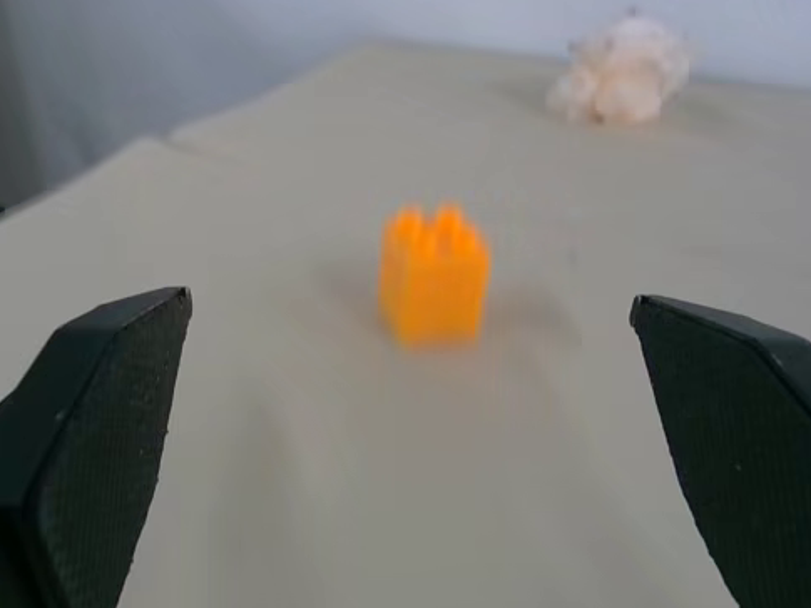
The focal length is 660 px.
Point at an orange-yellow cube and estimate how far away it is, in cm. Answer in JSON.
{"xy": [432, 276], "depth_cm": 22.6}
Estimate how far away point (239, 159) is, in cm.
37.9
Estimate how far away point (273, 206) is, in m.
0.325
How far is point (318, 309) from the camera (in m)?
0.242
